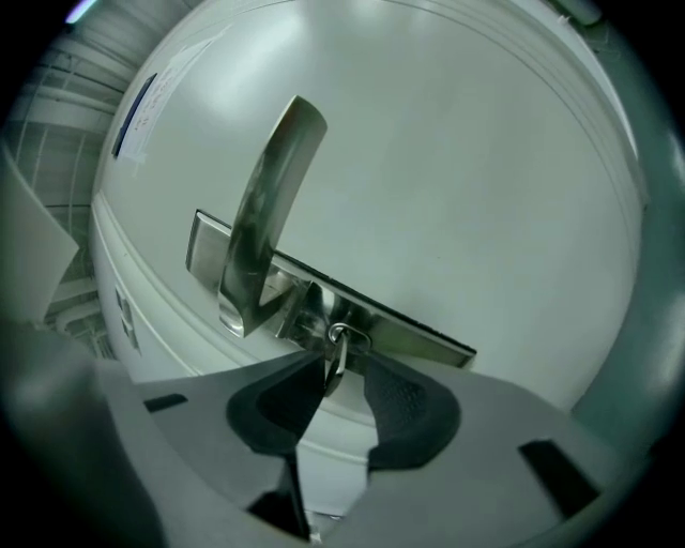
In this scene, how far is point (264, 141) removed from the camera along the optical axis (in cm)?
11.6

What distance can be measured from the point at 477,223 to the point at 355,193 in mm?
103

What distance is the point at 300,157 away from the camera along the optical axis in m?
0.065

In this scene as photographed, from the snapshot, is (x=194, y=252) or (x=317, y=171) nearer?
(x=317, y=171)

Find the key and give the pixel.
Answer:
(335, 364)

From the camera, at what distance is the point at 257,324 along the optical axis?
4.24 inches

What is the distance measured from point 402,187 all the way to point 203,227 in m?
0.187

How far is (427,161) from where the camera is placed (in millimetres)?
104

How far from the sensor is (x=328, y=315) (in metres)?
0.127

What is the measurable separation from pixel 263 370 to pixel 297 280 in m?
0.069

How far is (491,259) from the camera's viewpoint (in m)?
0.111

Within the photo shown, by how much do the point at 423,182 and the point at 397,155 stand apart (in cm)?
2.9

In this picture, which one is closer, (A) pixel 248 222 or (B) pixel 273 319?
(A) pixel 248 222

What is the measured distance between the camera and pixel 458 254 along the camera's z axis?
0.376ft

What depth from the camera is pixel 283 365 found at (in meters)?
0.077

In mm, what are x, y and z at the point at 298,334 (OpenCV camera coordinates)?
(-40, 55, 135)

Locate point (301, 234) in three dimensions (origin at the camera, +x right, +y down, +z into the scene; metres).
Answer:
(-0.034, -0.030, 0.127)

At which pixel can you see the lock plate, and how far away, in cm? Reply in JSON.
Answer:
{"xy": [423, 340], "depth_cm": 12.4}

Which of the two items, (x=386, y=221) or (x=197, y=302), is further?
(x=197, y=302)

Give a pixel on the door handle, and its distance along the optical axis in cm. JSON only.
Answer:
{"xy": [262, 214], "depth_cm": 6.5}
